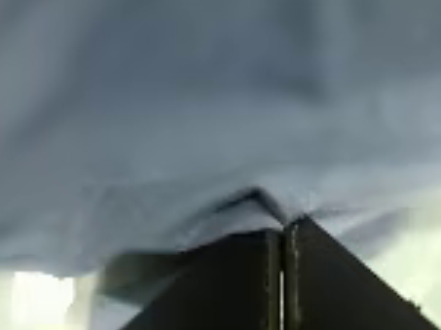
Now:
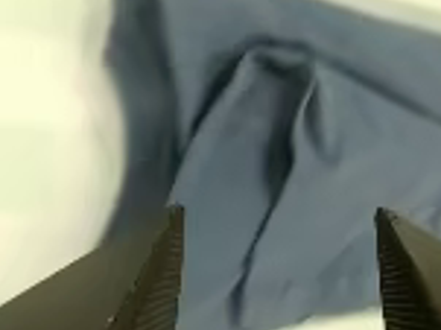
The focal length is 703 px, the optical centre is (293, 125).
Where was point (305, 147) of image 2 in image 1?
out of view
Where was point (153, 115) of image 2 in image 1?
out of view
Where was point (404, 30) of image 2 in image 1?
out of view
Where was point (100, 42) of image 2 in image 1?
out of view
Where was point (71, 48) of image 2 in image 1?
out of view
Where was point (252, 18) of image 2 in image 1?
out of view
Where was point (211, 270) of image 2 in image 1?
out of view
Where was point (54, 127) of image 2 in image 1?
out of view
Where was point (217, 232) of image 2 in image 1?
out of view
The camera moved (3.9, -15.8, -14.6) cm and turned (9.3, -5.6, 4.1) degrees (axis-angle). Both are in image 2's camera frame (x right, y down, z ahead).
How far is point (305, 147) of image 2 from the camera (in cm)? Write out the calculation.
In image 1: out of view, so can't triangulate
Depth ≈ 38.5 cm
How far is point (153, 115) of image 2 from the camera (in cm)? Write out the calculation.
In image 1: out of view, so can't triangulate
Depth ≈ 32.5 cm
